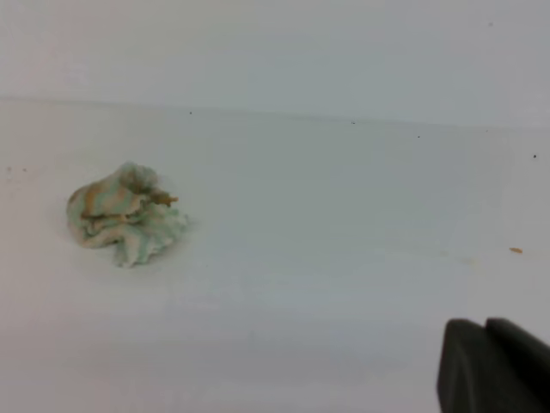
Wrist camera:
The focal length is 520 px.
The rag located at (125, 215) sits 38 cm from the camera.
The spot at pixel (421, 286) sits 39 cm from the camera.
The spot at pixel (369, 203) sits 46 cm from the camera.
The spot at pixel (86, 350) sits 32 cm from the camera.
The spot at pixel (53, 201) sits 42 cm from the camera.
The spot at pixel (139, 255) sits 37 cm from the camera.
